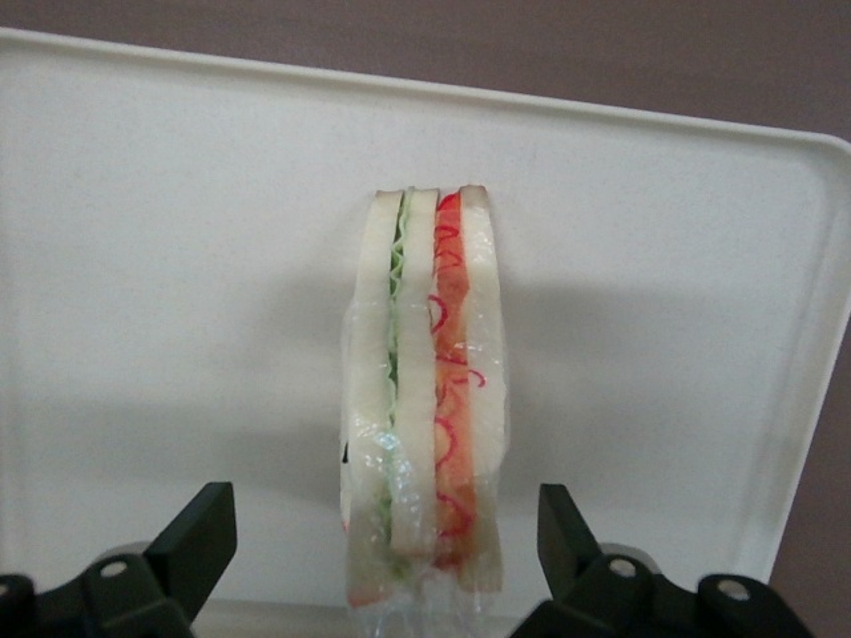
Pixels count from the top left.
fingertip-to-tray at <161, 266> displacement:
left 10 cm, then up 7 cm, then forward 6 cm
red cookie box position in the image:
not found
pre-approach fingertip alignment for the sandwich at <426, 440>:
right 1 cm, then up 2 cm
